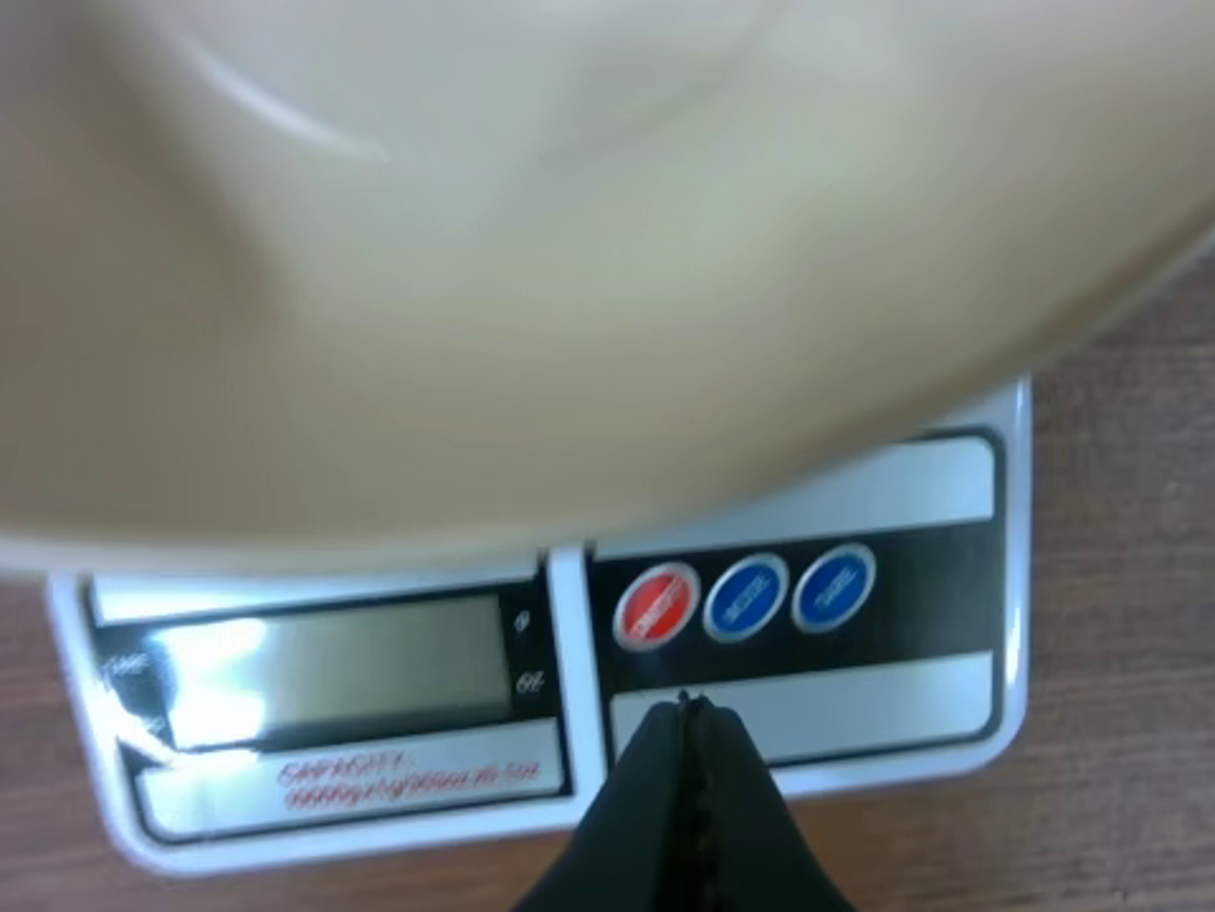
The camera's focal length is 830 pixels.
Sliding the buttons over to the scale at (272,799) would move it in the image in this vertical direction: down.
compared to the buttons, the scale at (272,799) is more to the left in this shot.
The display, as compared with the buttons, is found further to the left in the image.
